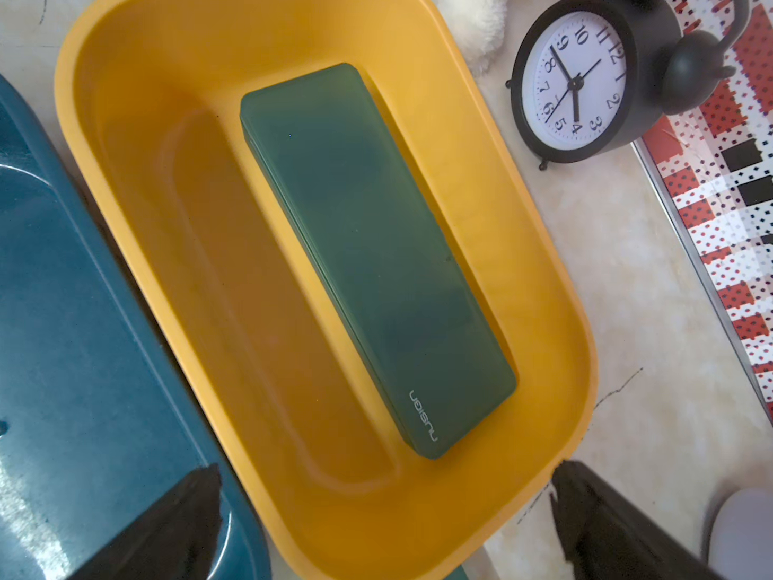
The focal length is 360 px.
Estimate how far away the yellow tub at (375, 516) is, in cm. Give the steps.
Physical size ≈ 16.6 cm
Opposite edges: (168, 341), (514, 166)
Apparent size = √((514 − 168)² + (341 − 166)²) = 388 px
Depth = focal length × physical size ÷ apparent size = 360 × 16.6 ÷ 388 = 15.4 cm
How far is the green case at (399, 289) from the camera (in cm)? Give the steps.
Physical size ≈ 19.7 cm
Opposite edges: (289, 80), (472, 427)
Apparent size = √((472 − 289)² + (427 − 80)²) = 392 px
Depth = focal length × physical size ÷ apparent size = 360 × 19.7 ÷ 392 = 18.1 cm
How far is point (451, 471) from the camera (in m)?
0.183
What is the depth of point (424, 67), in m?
0.187
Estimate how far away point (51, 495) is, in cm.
15.5
